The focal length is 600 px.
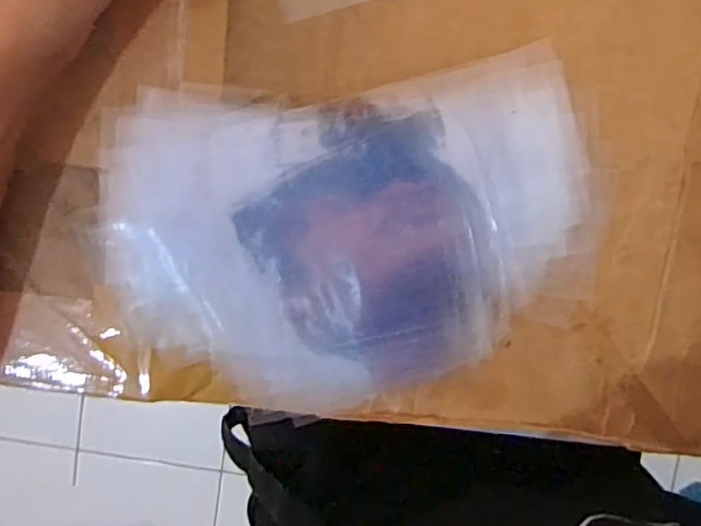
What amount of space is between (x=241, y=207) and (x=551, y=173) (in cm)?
13.8

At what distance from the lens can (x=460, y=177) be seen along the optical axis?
0.859 feet

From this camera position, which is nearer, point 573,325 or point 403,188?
point 403,188

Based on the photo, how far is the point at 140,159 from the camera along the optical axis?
0.259 meters

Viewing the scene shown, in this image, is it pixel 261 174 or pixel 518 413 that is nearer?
pixel 261 174

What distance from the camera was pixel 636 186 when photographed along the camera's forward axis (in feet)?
0.892

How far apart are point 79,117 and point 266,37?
3.61 inches

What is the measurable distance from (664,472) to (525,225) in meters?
1.354

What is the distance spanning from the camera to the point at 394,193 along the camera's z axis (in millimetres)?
264

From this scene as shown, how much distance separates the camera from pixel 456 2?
256 mm

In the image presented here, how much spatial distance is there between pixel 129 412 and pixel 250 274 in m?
0.389

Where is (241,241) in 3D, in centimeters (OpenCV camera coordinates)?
(-4.9, -1.0, 26.6)

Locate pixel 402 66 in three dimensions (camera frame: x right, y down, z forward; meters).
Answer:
(0.023, -0.088, 0.263)

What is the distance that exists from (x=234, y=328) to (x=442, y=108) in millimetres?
137

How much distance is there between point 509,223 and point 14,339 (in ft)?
0.781

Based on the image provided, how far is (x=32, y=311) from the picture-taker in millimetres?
284

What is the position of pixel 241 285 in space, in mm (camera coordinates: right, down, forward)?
(-50, 10, 273)

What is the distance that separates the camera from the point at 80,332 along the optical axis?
28.7cm

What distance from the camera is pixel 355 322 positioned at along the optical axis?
0.277m

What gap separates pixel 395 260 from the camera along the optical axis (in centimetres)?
27.0

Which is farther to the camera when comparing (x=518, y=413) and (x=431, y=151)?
(x=518, y=413)
